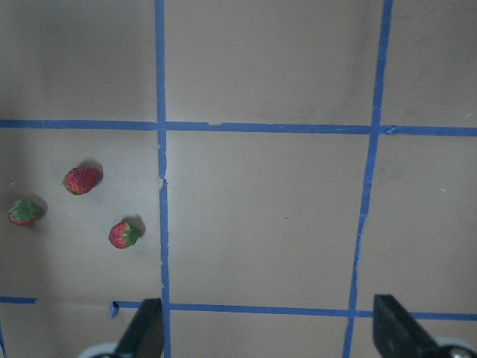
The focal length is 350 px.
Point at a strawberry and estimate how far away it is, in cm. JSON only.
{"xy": [80, 180], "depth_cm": 39.0}
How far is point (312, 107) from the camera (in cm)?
38.6
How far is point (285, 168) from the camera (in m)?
0.404
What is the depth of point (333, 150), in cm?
39.7
